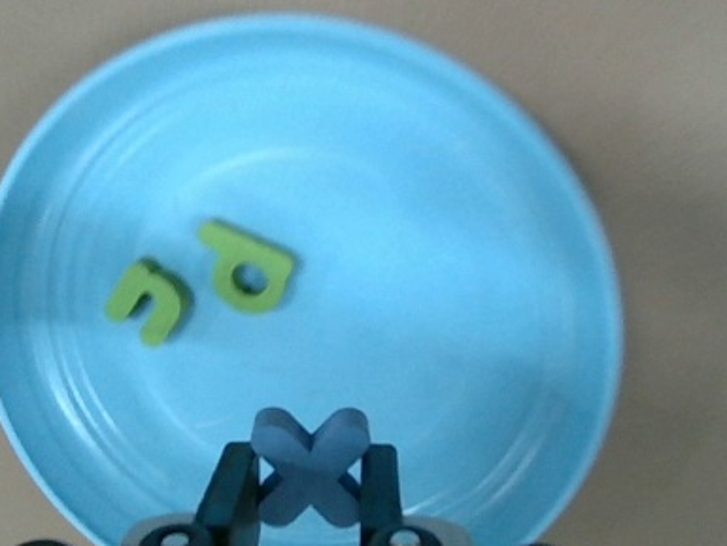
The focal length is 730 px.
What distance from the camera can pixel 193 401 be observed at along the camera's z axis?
25.8 centimetres

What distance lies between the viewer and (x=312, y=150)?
228mm

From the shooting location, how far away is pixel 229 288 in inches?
9.22

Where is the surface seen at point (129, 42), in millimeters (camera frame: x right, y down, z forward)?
(-74, -73, 228)

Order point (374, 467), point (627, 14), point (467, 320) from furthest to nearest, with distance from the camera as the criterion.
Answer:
point (467, 320) → point (627, 14) → point (374, 467)

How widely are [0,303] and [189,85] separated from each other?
93mm

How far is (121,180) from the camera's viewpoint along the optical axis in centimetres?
23.3

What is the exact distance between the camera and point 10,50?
9.09 inches

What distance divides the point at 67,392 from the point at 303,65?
13.8 cm

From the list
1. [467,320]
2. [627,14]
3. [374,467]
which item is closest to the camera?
[374,467]

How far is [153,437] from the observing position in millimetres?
262

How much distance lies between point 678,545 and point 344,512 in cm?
16.9

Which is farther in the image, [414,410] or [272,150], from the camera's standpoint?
[414,410]

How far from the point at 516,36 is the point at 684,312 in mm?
105

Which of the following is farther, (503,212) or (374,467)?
(503,212)

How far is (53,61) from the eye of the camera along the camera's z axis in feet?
0.76

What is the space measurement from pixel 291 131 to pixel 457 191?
5.5cm

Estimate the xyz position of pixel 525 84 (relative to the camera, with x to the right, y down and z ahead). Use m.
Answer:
(0.050, -0.058, 0.222)

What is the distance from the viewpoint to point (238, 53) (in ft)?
0.69

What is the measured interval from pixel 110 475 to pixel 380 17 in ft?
0.59

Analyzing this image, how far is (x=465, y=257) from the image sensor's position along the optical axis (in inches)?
9.24

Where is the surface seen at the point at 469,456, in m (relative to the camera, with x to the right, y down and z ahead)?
(0.036, 0.062, 0.251)
